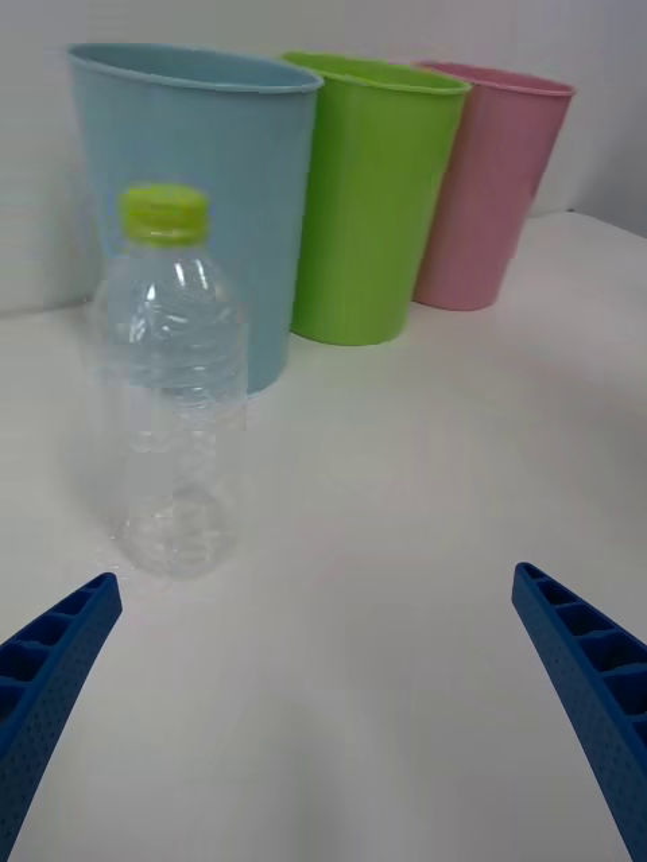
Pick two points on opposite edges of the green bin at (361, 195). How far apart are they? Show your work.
Physical size ≈ 26.7 cm
Edge pixels: (341, 345), (377, 61)
Apparent size = √((377 - 341)² + (345 - 61)²) = 286 px
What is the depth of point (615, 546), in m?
0.35
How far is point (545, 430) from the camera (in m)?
0.45
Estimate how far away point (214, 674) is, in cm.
25.9
